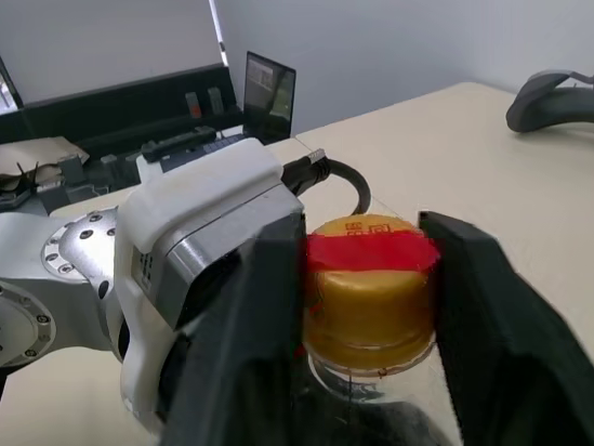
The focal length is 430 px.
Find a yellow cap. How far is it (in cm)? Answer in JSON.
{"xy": [367, 300], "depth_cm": 7.9}
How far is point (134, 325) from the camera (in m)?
0.127
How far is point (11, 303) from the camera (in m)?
0.179
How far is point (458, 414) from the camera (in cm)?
7.3
